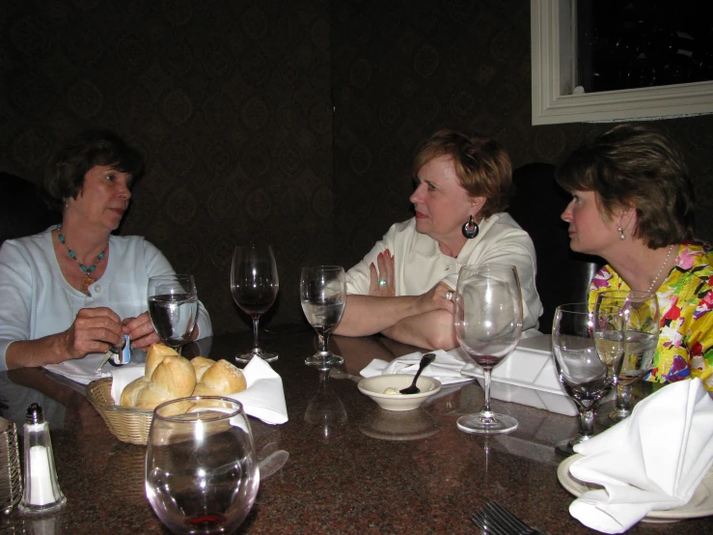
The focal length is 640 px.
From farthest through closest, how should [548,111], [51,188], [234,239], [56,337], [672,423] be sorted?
[234,239] → [548,111] → [51,188] → [56,337] → [672,423]

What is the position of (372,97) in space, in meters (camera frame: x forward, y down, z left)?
(3.66, -0.97, -0.09)

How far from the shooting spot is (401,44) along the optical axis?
3473 millimetres

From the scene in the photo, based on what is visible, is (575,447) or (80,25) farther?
(80,25)

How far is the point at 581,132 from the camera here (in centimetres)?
274

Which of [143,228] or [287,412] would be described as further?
[143,228]

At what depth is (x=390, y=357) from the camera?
4.76 feet

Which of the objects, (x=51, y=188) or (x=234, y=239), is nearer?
(x=51, y=188)

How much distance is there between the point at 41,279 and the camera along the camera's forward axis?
2045 mm

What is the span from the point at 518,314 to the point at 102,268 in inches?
65.4

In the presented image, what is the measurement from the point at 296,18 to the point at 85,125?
1413 mm

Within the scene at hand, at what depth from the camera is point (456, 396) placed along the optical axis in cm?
113

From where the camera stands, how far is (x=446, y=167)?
7.44 feet

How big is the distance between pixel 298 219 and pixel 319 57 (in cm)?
97

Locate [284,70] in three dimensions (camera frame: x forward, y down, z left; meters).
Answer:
(3.62, -1.11, 0.41)

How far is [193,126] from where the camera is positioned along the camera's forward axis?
10.7 ft

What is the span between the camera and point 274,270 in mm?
1491

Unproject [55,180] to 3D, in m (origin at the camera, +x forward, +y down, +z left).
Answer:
(2.20, -0.30, 1.03)

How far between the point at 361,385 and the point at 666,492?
53 centimetres

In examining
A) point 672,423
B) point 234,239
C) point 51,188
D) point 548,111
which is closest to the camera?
point 672,423

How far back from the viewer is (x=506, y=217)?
2311 millimetres

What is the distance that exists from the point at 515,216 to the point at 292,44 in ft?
6.10

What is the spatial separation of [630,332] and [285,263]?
9.52ft
